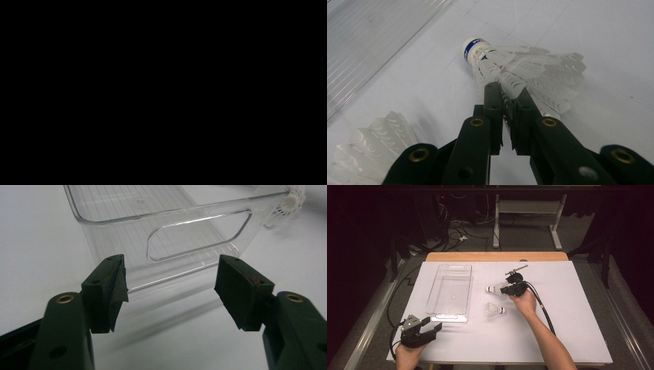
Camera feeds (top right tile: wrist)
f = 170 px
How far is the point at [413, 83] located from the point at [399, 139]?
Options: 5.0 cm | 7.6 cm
7.6 cm
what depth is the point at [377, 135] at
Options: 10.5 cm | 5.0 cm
10.5 cm
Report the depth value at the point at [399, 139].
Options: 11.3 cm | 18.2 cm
11.3 cm
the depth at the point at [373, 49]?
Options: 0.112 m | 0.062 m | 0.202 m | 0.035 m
0.202 m
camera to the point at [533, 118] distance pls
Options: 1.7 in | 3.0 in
3.0 in
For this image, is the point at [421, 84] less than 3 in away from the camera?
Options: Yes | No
No
